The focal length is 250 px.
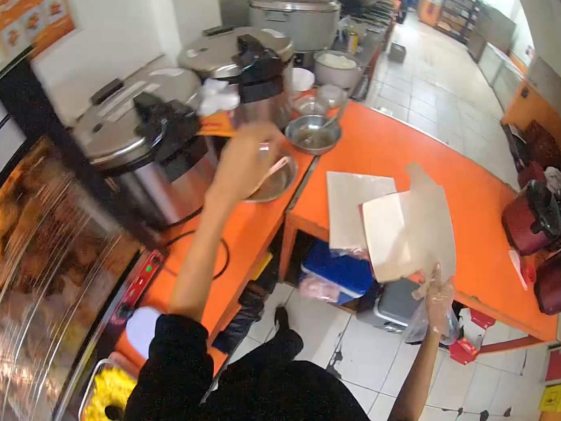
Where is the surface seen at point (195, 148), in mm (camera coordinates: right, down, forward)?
(-185, -136, 509)

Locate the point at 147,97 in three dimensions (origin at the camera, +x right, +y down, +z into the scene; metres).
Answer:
(-0.267, -0.234, 0.415)

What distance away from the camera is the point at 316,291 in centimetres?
99.4

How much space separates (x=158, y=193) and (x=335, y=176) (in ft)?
1.805

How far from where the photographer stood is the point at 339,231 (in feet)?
2.366

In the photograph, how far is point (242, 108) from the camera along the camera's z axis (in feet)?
2.516

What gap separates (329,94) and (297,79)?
15.0 centimetres

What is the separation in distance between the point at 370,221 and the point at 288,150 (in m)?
0.420

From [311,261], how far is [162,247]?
2.043 ft

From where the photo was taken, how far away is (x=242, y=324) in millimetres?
1217

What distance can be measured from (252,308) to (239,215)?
73.7 centimetres

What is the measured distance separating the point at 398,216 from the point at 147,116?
592mm

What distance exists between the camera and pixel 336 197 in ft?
2.492

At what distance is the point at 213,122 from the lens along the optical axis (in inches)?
20.45

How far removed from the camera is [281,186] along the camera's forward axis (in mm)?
797

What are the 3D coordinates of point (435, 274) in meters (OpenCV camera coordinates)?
(0.310, 0.124, 0.409)

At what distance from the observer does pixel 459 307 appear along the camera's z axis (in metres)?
1.135

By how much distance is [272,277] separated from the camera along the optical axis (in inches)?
55.06
